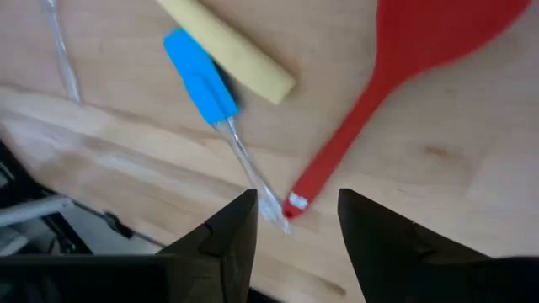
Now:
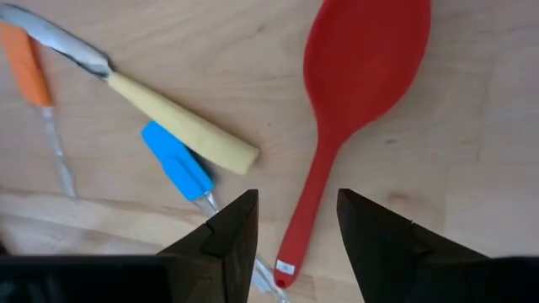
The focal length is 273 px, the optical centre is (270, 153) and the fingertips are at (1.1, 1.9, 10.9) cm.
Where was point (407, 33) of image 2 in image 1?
out of view
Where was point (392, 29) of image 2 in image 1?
out of view
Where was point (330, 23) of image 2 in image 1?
out of view
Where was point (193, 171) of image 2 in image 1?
[218, 92]
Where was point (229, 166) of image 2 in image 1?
[263, 93]
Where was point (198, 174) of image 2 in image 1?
[223, 97]
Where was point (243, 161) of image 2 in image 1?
[279, 89]
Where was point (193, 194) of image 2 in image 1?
[213, 118]
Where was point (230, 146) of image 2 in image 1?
[268, 69]
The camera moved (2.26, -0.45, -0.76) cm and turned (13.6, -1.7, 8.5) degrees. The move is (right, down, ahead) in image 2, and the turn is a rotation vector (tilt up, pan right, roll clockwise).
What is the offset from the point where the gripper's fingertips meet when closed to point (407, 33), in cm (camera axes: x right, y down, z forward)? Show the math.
Match in image 1: out of view, so can't triangulate
Depth by eye: about 9.5 cm
Right of the camera = (x - centre x) * depth / focal length = (407 - 270) * 9.5 / 273 = 4.8 cm
Down from the camera = (y - centre y) * depth / focal length = (33 - 153) * 9.5 / 273 = -4.2 cm
From the fingertips = (right, down, depth) - fingertips = (4.8, -4.2, 9.5) - (1.1, 1.9, 10.9) = (3.7, -6.1, -1.4) cm
Is that point where the fingertips would close? no
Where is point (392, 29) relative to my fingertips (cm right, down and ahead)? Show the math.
Match in image 1: out of view, so can't triangulate
Depth by eye: about 9.6 cm
Right of the camera = (x - centre x) * depth / focal length = (392 - 270) * 9.6 / 273 = 4.3 cm
Down from the camera = (y - centre y) * depth / focal length = (29 - 153) * 9.6 / 273 = -4.4 cm
From the fingertips = (right, down, depth) - fingertips = (4.3, -4.4, 9.6) - (1.1, 1.9, 10.9) = (3.2, -6.3, -1.3) cm
Is that point where the fingertips would close? no
